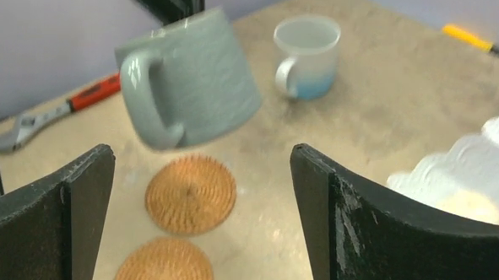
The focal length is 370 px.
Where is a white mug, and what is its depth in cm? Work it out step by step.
Location: (307, 35)
Opposite edges: (307, 15), (307, 99)
Apparent size = 99 − 15 = 84 px
Actual size ≈ 11.9 cm
Distance from the camera = focal length × actual size ÷ apparent size = 370 × 11.9 ÷ 84 = 52.4 cm
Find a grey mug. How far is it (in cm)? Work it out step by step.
Location: (190, 92)
Opposite edges: (164, 27), (208, 140)
Apparent size = √((208 − 164)² + (140 − 27)²) = 121 px
Actual size ≈ 8.2 cm
Distance from the camera = focal length × actual size ÷ apparent size = 370 × 8.2 ÷ 121 = 25.1 cm
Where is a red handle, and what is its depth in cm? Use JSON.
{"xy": [105, 88], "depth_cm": 58.4}
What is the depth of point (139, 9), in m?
0.660
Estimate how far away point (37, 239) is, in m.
0.082
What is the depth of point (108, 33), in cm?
64.8
